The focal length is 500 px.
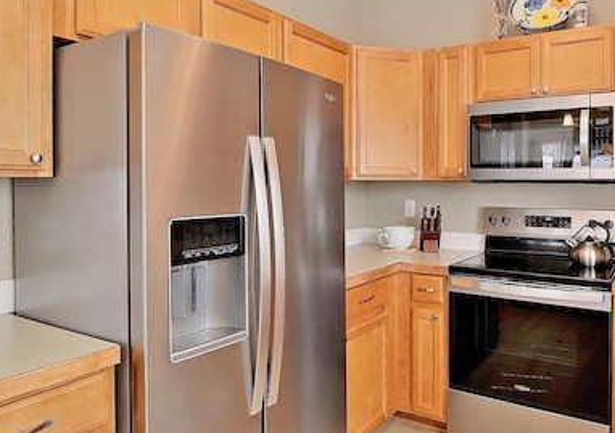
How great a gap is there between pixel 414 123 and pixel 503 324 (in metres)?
1.24

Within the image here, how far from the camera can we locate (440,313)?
250 centimetres

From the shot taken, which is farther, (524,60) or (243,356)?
(524,60)

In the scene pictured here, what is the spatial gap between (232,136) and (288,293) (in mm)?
571

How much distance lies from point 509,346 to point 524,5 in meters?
1.81

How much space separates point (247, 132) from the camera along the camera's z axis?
161 cm

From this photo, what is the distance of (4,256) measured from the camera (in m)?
1.81

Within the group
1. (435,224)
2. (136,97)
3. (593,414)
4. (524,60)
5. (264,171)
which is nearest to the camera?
(136,97)

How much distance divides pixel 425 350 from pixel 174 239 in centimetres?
159

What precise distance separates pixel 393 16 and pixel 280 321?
2.44 meters

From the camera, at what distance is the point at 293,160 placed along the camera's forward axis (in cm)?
178

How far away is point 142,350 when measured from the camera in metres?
1.40

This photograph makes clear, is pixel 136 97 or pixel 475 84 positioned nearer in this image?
pixel 136 97

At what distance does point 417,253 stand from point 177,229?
1759 mm

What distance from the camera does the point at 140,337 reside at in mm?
1403

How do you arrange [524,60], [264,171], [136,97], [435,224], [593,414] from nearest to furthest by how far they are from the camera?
[136,97]
[264,171]
[593,414]
[524,60]
[435,224]

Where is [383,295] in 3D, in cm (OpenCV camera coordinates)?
(39, 40, 252)

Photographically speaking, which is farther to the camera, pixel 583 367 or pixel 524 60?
pixel 524 60

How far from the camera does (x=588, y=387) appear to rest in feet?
6.71

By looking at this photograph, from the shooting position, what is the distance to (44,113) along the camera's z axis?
1.59 metres

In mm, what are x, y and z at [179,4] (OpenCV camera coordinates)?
(-458, -785, 1964)

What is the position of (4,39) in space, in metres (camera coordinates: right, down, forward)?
(-0.80, -0.48, 1.52)

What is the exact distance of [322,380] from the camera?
6.39 feet
